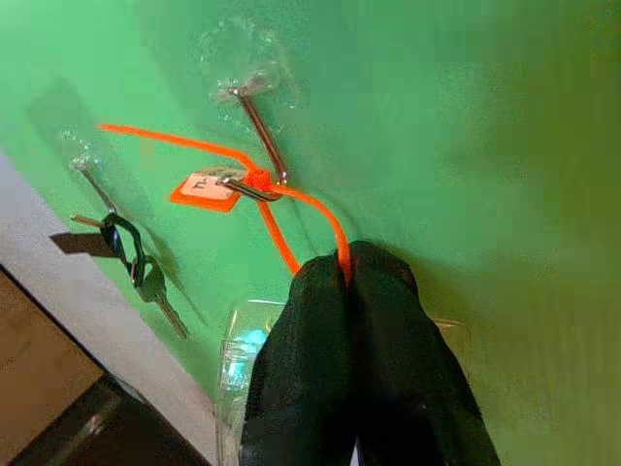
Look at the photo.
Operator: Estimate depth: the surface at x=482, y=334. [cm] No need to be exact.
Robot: ~10 cm
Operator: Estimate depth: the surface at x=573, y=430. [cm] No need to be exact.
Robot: ~11 cm
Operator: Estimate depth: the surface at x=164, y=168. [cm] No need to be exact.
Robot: ~13 cm
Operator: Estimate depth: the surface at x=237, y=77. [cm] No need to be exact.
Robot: ~9 cm
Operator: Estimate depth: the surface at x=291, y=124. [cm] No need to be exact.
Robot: ~9 cm
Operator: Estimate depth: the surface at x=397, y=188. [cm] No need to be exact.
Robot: ~8 cm
